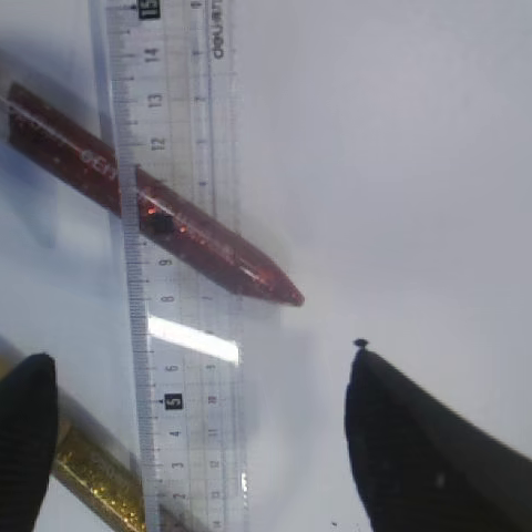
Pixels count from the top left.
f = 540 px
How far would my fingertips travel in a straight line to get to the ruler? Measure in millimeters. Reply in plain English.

About 83mm straight-line.

